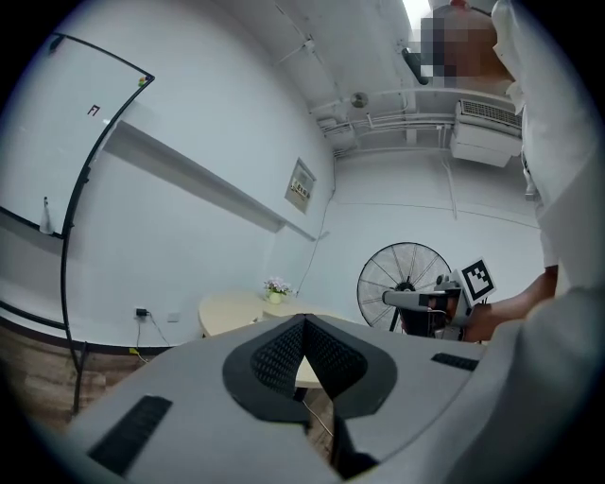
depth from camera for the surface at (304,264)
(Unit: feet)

6.8ft

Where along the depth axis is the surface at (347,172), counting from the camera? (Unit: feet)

7.6ft

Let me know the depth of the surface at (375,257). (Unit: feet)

3.8ft

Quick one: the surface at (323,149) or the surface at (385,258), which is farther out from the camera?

The surface at (323,149)

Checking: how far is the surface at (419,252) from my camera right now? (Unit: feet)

3.1ft

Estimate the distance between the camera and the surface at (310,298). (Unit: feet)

6.6ft

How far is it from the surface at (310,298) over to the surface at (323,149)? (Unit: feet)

7.6ft

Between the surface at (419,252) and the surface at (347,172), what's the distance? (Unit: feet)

6.2ft

